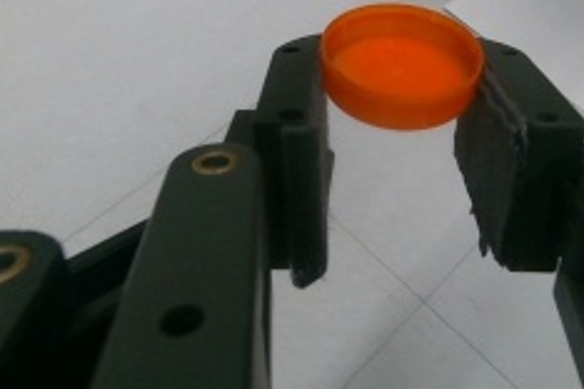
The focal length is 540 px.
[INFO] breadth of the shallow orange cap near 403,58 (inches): 1.2
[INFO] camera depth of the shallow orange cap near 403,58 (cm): 11.6
